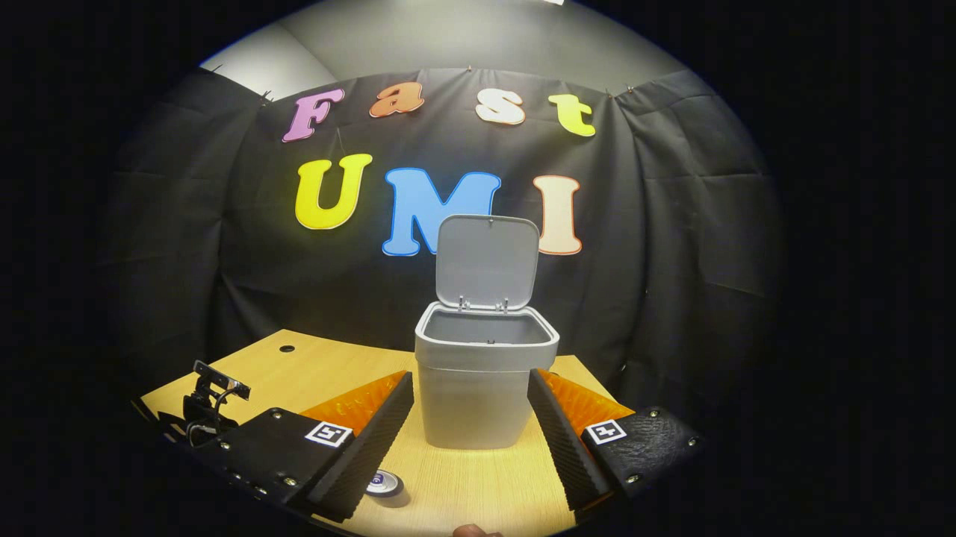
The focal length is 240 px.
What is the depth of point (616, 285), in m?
0.74
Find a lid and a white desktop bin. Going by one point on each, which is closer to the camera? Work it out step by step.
Lid: at (486, 259), depth ≈ 45.4 cm
White desktop bin: at (486, 375), depth ≈ 28.9 cm
Comparison: 28.9 < 45.4
Closer: white desktop bin
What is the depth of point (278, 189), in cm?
60.9
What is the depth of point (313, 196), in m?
0.64
